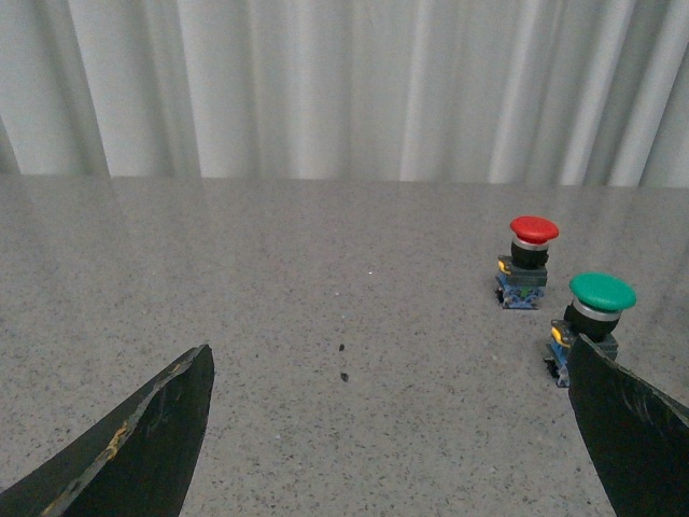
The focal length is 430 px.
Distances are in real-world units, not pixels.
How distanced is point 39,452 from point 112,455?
0.248 metres

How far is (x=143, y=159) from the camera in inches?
26.96

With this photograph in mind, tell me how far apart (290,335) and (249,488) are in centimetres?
13.1

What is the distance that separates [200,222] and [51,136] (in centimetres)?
33.9

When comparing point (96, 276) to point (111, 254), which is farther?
point (111, 254)

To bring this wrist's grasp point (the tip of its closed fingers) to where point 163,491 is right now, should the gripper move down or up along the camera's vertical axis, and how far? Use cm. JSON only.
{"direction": "down", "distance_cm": 2.0}

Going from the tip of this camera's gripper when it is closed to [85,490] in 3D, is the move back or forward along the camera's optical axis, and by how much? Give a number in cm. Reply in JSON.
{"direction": "back", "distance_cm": 4.3}

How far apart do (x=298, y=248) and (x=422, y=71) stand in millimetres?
323

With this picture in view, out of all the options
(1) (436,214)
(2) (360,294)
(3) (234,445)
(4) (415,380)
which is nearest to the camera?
(3) (234,445)

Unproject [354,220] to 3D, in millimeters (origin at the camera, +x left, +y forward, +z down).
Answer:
(-14, 545, -57)

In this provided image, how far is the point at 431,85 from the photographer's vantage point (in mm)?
613

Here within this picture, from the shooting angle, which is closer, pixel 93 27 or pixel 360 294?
pixel 360 294

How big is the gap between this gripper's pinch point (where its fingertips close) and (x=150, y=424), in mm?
51

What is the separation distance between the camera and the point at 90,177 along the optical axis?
0.703 m

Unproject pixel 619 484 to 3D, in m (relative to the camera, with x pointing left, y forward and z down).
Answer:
(-0.054, 0.083, 0.043)

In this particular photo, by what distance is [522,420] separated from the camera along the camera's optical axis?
0.893 feet

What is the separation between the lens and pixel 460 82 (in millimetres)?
626

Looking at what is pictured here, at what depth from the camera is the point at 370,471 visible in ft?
0.789

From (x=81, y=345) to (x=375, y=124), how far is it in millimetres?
492

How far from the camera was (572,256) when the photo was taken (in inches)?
18.29

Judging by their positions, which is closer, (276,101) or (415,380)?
(415,380)

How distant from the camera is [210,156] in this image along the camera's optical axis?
66.9 centimetres

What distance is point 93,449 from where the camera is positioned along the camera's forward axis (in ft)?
0.215

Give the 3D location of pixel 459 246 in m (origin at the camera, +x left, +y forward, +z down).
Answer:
(-0.130, 0.485, -0.021)

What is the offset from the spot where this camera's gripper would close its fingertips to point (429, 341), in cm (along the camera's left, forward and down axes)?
(-5.8, 23.8, 3.9)

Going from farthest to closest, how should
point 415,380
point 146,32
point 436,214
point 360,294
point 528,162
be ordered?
point 528,162 → point 146,32 → point 436,214 → point 360,294 → point 415,380

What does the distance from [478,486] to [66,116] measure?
755 mm
